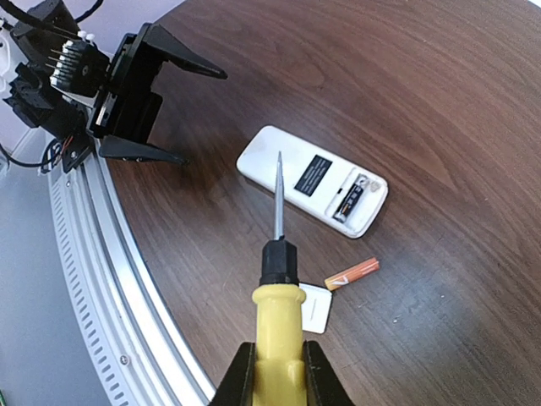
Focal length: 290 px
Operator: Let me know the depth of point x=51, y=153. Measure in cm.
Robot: 42.1cm
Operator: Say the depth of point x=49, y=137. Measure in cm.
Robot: 44.5cm
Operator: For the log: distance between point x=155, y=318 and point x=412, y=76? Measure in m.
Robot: 0.366m
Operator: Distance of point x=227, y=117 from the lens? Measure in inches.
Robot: 12.4in
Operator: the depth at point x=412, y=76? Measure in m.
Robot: 0.269m
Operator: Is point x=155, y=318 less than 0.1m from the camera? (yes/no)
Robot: No
